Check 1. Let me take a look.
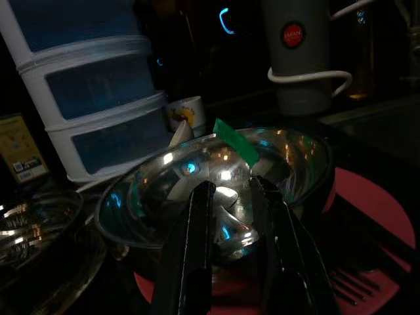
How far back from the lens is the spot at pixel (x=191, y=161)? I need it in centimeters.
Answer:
24.8
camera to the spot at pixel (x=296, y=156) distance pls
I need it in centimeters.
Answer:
20.0
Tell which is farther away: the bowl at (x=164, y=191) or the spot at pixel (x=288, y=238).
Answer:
bowl at (x=164, y=191)
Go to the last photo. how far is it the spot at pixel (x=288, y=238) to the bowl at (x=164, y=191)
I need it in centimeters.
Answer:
16.9
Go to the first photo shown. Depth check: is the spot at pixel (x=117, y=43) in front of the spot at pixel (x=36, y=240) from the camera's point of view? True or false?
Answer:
false
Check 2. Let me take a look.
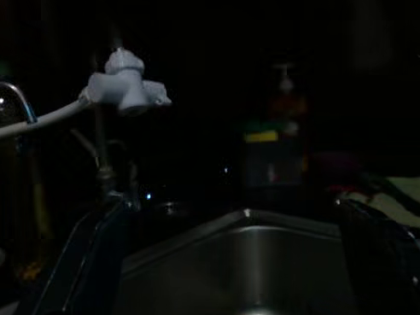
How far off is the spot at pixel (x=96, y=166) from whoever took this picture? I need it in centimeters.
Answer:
51.3
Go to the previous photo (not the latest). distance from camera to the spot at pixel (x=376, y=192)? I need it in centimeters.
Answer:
22.1
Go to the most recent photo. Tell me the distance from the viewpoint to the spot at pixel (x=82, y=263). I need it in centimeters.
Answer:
7.1
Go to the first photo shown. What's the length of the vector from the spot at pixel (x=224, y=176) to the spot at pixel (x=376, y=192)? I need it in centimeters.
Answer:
12.9
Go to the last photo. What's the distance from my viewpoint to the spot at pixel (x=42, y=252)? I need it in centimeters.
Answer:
41.9
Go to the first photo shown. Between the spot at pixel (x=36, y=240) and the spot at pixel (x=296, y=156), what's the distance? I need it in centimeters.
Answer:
27.4
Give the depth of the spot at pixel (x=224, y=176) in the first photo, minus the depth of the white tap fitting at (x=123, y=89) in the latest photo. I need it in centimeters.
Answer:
-11.0
